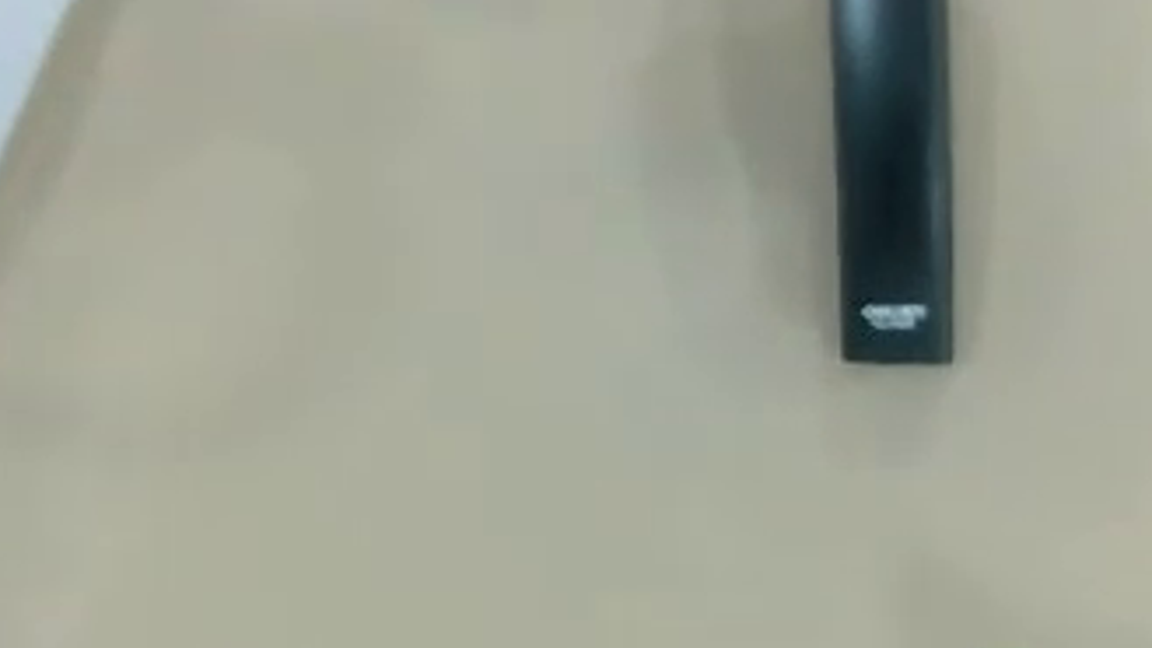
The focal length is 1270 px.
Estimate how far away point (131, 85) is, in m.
0.444
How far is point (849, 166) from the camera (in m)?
0.330
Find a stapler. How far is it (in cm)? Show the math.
Position in the image: (891, 148)
Opposite edges: (833, 158), (949, 154)
Span in pixels = √((949 - 833)² + (158 - 154)²) = 116 px
Actual span ≈ 3.1 cm
Depth = focal length × actual span / span in pixels = 1270 × 3.1 / 116 = 33.9 cm
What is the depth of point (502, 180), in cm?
40.3
